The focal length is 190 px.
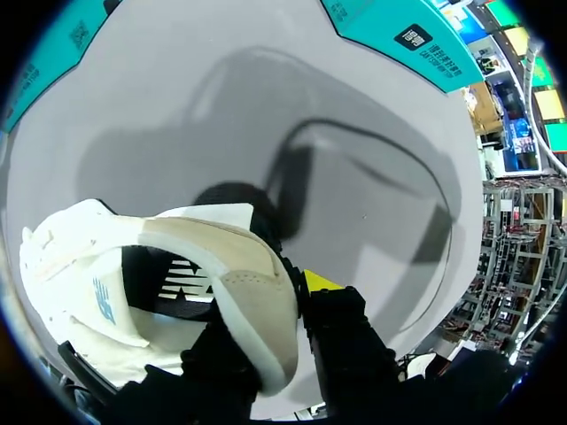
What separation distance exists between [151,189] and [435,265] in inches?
16.83

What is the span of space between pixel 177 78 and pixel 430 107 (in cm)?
41.0

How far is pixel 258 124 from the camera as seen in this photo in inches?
6.21

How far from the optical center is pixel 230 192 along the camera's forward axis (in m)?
0.152

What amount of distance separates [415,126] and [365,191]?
0.536 ft

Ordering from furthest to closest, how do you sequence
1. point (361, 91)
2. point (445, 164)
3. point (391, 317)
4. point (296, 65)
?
point (445, 164), point (391, 317), point (361, 91), point (296, 65)

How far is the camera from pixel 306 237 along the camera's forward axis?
0.173 metres

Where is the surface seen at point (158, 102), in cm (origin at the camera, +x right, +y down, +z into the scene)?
(-12.2, -9.6, 12.7)

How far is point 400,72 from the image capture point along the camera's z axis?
226 mm

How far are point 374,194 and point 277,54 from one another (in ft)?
0.638

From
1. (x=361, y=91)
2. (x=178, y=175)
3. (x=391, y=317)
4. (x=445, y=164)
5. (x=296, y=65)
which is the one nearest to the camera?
(x=178, y=175)

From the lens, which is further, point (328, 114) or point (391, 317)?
point (391, 317)

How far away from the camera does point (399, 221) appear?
21.3 centimetres

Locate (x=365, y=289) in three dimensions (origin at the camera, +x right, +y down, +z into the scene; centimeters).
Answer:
(9.5, 10.4, 19.8)

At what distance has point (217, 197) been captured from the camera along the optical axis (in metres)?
0.149

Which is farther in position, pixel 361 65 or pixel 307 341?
pixel 361 65

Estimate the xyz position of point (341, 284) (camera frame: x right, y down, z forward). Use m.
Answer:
(0.059, 0.089, 0.187)

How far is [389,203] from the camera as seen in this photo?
0.206m

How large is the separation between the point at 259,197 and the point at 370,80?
0.727 feet

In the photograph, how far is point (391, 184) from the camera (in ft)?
0.680

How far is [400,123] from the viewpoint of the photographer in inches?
8.50

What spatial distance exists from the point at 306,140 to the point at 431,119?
0.279 meters
